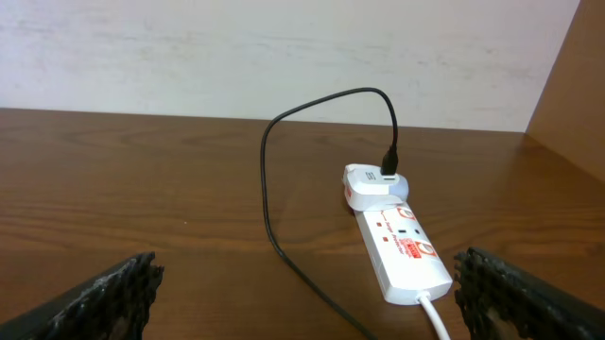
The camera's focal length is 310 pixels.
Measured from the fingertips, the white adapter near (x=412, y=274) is 21.2 cm away.
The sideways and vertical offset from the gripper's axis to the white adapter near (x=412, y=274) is 10.0 cm right and 12.7 cm down.
